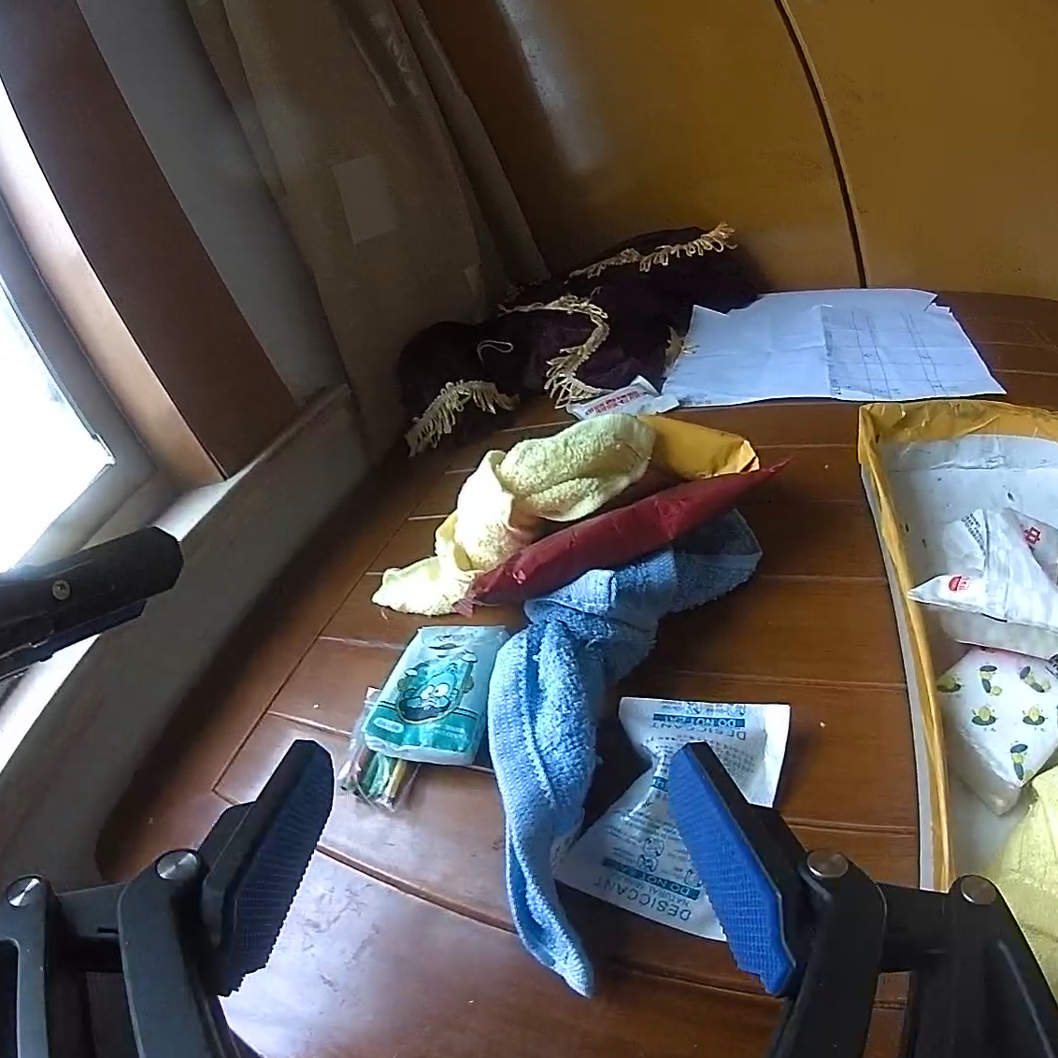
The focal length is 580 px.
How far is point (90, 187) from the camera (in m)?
0.280
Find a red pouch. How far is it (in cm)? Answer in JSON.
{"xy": [631, 533], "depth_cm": 24.5}
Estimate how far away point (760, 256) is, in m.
0.547
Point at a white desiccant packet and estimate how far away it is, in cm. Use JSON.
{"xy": [642, 841], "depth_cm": 18.2}
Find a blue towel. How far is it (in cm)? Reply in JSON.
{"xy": [538, 738], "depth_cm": 20.5}
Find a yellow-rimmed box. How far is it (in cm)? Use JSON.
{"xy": [887, 533], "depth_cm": 19.7}
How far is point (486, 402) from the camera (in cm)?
50.6
